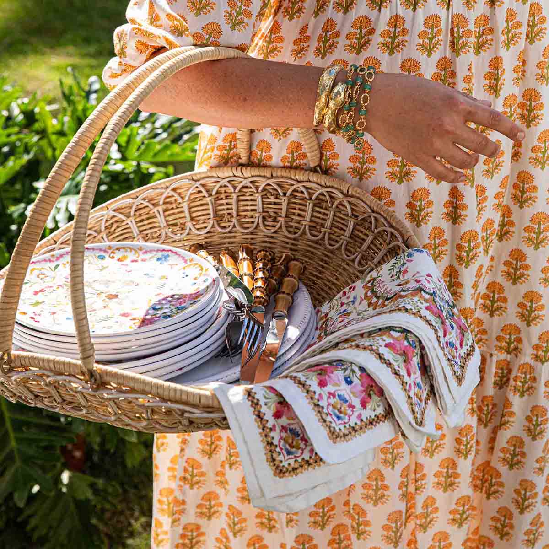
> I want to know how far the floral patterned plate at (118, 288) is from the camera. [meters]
Maybe 1.080 m.
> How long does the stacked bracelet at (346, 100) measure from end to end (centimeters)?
Probably 7.4 cm.
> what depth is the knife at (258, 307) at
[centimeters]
Roughly 106.4 cm from the viewpoint.
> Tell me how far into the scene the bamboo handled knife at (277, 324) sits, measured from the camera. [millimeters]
Estimated at 1049 mm.
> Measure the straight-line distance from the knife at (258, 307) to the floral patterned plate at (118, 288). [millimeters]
Looks like 152 mm.
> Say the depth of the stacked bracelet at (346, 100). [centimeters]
That's 99.7 cm.
